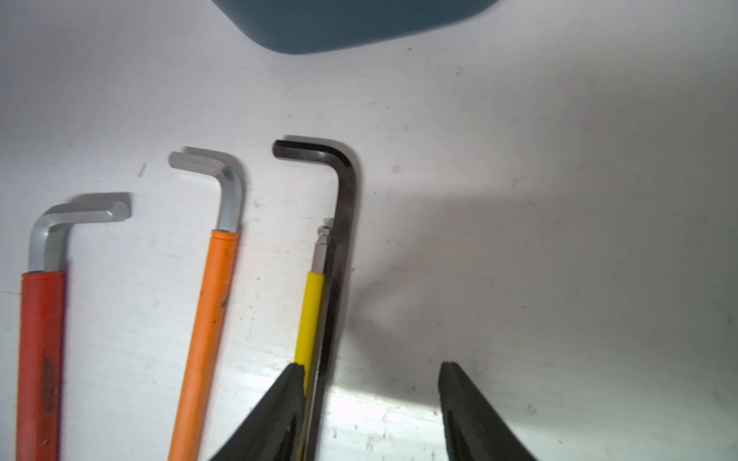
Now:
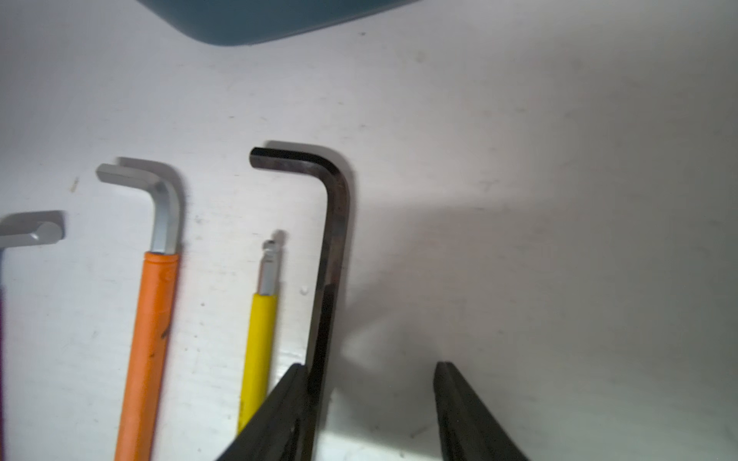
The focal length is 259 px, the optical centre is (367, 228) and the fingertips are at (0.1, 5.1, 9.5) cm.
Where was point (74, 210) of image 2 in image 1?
[141, 192]
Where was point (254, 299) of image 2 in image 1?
[308, 276]
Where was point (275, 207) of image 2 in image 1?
[326, 195]
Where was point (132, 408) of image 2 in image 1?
[195, 367]
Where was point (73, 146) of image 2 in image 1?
[143, 136]
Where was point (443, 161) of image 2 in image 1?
[474, 159]
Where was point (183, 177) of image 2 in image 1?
[243, 166]
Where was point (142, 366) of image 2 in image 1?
[205, 330]
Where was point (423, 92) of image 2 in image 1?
[459, 100]
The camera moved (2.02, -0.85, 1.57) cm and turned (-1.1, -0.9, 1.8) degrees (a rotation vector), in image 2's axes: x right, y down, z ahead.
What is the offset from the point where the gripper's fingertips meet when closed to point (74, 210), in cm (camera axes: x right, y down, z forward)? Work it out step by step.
Same point in image 1: (141, 192)
Lens distortion: small
With the camera's turn undone = (141, 192) rotated by (1.1, 0.9, -1.8) degrees = (146, 194)
Parallax in x = 146 − 74 = 72 px
Pixels from centre = 146 − 367 = -221 px
Depth = (focal length × move right − pixels from centre × move ahead) / parallax = (259 × 2.02 − (-221) × 1.57) / 72 = (523.18 − (-346.97)) / 72 = 870.15 / 72 = 12.1 cm
Right of the camera = (x − centre x) × depth / focal length = (74 − 367) × 12.1 / 259 = -13.7 cm
Down from the camera = (y − centre y) × depth / focal length = (210 − 228) × 12.1 / 259 = -0.8 cm
From the fingertips = (right, down, depth) − fingertips = (-13.7, -0.8, 12.1) − (0.1, 5.1, 9.5) = (-13.8, -5.9, 2.6) cm
Between the fingers? no
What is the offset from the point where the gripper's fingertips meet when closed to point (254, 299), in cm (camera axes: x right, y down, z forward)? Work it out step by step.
Same point in image 1: (308, 276)
Lens distortion: small
With the camera's turn undone = (308, 276) rotated by (1.1, 0.9, -1.8) degrees = (314, 272)
Parallax in x = 314 − 254 = 60 px
Pixels from centre = 314 − 367 = -53 px
Depth = (focal length × move right − pixels from centre × move ahead) / parallax = (259 × 2.02 − (-53) × 1.57) / 60 = (523.18 − (-83.21)) / 60 = 606.39 / 60 = 10.1 cm
Right of the camera ≈ -4.4 cm
Down from the camera ≈ 2.6 cm
From the fingertips = (right, down, depth) − fingertips = (-4.4, 2.6, 10.1) − (0.1, 5.1, 9.5) = (-4.5, -2.5, 0.6) cm
Between the fingers? no
